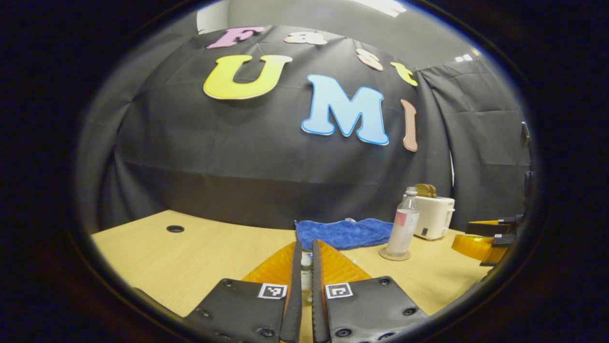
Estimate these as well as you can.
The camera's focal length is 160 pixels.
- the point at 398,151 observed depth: 23.9 in
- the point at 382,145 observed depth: 23.1 in
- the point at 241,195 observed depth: 18.4 in
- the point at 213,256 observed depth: 9.2 in
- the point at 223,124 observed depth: 17.6 in
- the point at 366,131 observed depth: 22.3 in
